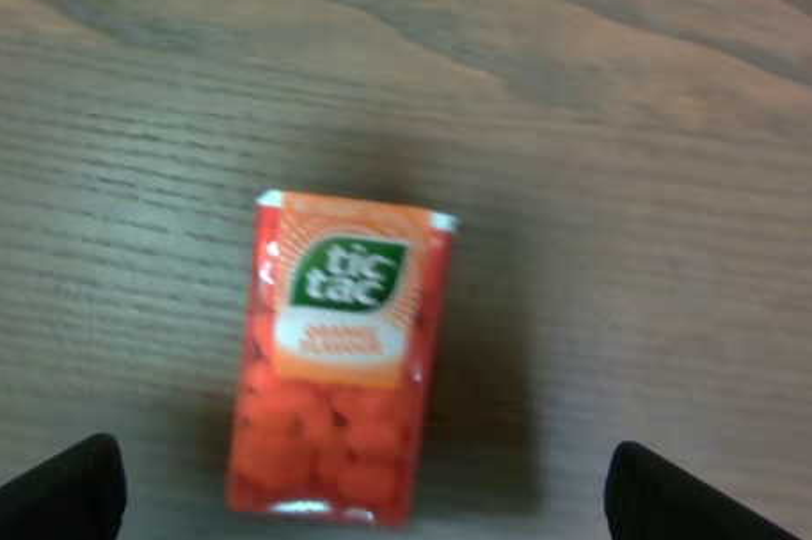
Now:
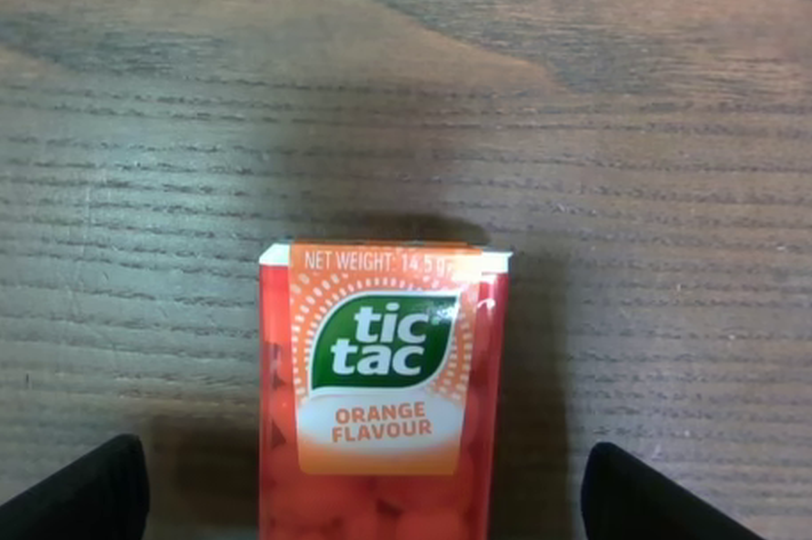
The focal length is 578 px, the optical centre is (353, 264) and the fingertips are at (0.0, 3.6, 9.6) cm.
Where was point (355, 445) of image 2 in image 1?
[318, 356]
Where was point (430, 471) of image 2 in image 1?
[377, 384]
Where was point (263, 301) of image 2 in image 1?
[258, 233]
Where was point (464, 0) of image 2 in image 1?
[441, 21]
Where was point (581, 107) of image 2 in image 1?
[526, 114]
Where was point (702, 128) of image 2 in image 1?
[620, 141]
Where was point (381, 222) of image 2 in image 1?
[359, 189]
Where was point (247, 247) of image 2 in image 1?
[248, 198]
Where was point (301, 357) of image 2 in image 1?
[282, 280]
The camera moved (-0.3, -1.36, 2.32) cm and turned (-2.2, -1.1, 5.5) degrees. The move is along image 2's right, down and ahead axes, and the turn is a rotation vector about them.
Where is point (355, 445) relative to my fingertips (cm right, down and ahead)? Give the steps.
Match in image 1: (318, 356)
Lens distortion: small
With the camera's turn undone = (318, 356) rotated by (2.2, 1.1, -5.5) degrees = (337, 336)
Disparity in y = 336 - 445 = -109 px
Pixels from centre = 336 - 264 = 72 px
Depth = (focal length * move down - pixels from centre * move ahead) / disparity = (578 * (-1.36) - 72 * 2.32) / (-109) = (-786.08 - 167.04) / (-109) = -953.12 / (-109) = 8.7 cm
Right of the camera = (x - centre x) * depth / focal length = (355 - 353) * 8.7 / 578 = 0.0 cm
Down from the camera = (y - centre y) * depth / focal length = (445 - 264) * 8.7 / 578 = 2.7 cm
From the fingertips = (right, down, depth) - fingertips = (0.0, 2.7, 8.7) - (0.0, 3.6, 9.6) = (0.0, -0.9, -0.9) cm
Between the fingers? maybe
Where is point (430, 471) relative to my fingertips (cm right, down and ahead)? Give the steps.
Match in image 1: (377, 384)
Lens distortion: small
With the camera's turn undone = (377, 384) rotated by (2.2, 1.1, -5.5) degrees = (398, 358)
Disparity in y = 358 - 471 = -113 px
Pixels from centre = 358 - 264 = 94 px
Depth = (focal length * move down - pixels from centre * move ahead) / disparity = (578 * (-1.36) - 94 * 2.32) / (-113) = (-786.08 - 218.08) / (-113) = -1004.16 / (-113) = 8.9 cm
Right of the camera = (x - centre x) * depth / focal length = (430 - 353) * 8.9 / 578 = 1.2 cm
Down from the camera = (y - centre y) * depth / focal length = (471 - 264) * 8.9 / 578 = 3.2 cm
From the fingertips = (right, down, depth) - fingertips = (1.2, 3.2, 8.9) - (0.0, 3.6, 9.6) = (1.2, -0.4, -0.7) cm
Between the fingers? yes
